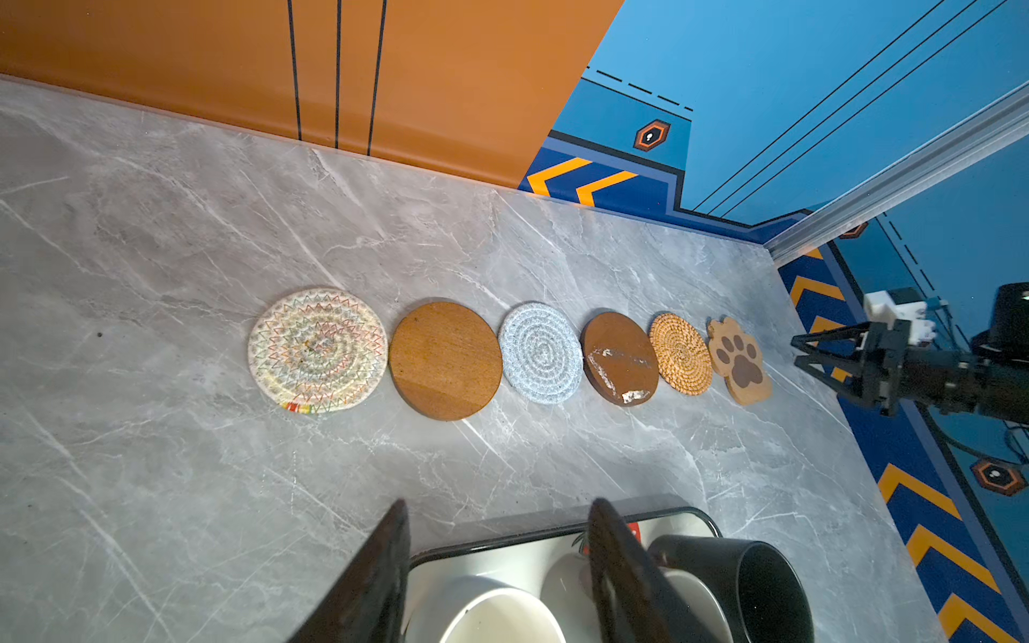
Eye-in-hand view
Estimate how far the black mug at pixel column 769, row 604 lies from the grey woven round at pixel column 541, row 349 in the physical scene.
about 27.7 cm
Verify: width of the wooden disc at pixel column 445, row 351 > 20 cm?
no
I'd like to know the distance between the beige woven round at pixel column 684, row 358 and the wooden disc at pixel column 445, row 351.
about 32.8 cm
Estimate depth: the wooden disc at pixel column 445, row 351.
about 34.4 cm
